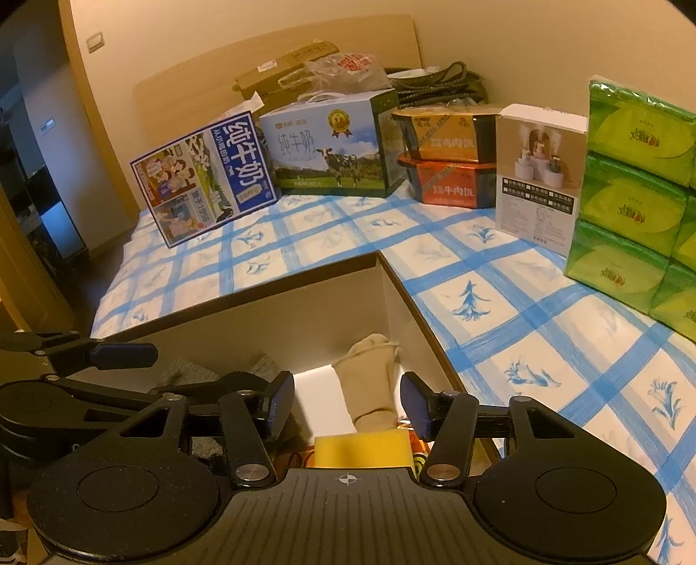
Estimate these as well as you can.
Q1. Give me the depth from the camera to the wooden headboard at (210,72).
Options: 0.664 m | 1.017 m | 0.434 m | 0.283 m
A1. 1.017 m

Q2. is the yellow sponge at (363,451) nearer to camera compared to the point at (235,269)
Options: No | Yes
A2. Yes

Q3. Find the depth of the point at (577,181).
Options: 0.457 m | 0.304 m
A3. 0.304 m

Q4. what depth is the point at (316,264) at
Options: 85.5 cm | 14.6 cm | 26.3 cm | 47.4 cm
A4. 47.4 cm

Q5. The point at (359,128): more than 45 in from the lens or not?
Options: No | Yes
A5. No

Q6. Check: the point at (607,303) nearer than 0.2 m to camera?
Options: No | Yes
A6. No

